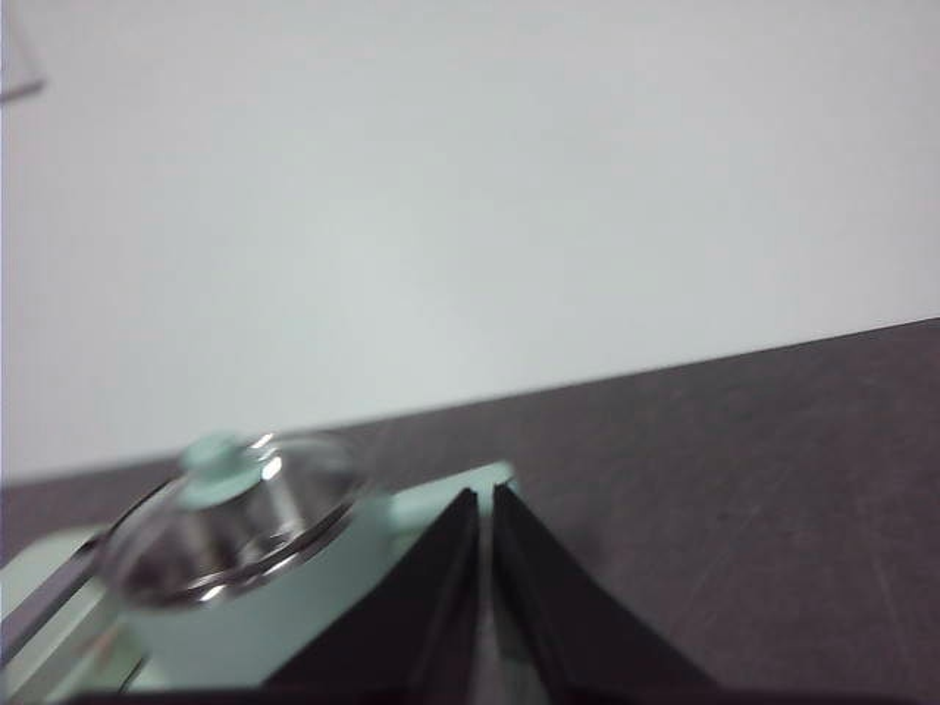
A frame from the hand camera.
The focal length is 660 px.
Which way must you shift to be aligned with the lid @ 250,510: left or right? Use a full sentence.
In the photo, the lid @ 250,510 is found to the left of the gripper.
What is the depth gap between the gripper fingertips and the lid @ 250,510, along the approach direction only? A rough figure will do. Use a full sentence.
Along the gripper's pointing direction, the lid @ 250,510 lies ahead of the fingertips by 23cm.
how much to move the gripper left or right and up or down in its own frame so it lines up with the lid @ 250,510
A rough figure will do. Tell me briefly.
It's 14cm left and 16cm down.
